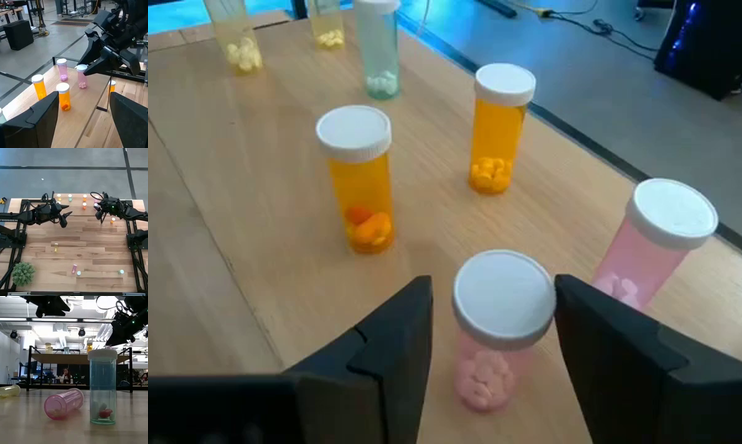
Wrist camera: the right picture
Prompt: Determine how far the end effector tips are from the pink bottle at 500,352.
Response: about 1.7 cm

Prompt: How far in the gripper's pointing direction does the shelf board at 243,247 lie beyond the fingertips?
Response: about 6.8 cm

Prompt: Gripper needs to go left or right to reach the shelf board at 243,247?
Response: left

